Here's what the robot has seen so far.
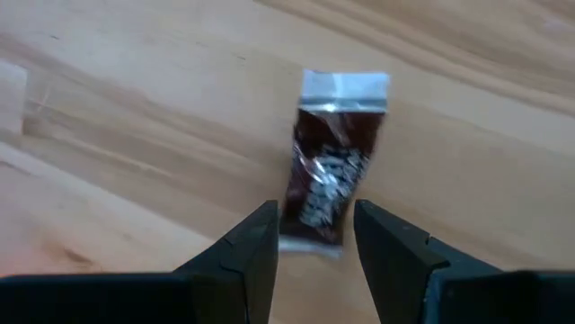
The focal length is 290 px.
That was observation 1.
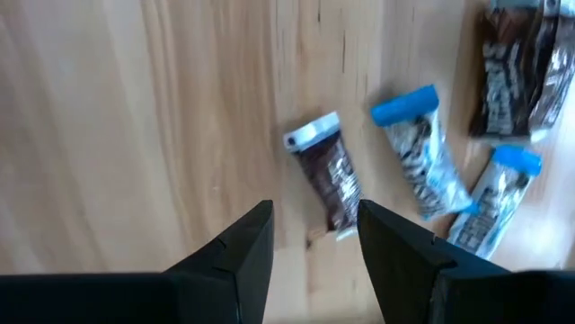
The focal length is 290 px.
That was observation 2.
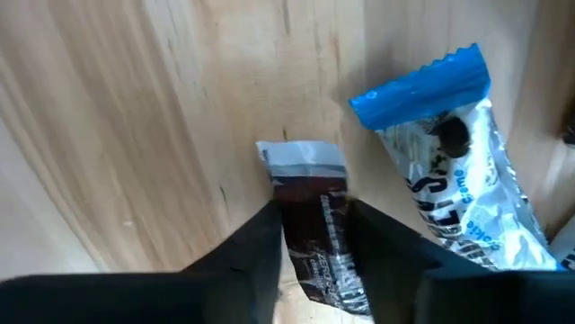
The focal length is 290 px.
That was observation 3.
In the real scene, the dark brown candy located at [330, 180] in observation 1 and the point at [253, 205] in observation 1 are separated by 4.2 cm, point to point.
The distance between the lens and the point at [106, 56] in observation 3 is 8.3 cm.
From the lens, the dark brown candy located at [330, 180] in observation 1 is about 10.8 cm away.
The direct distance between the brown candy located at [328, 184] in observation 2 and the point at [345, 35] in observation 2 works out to 8.1 cm.
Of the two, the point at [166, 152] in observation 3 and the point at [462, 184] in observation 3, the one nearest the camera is the point at [462, 184] in observation 3.
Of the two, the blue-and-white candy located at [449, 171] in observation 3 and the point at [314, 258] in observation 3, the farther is the point at [314, 258] in observation 3.
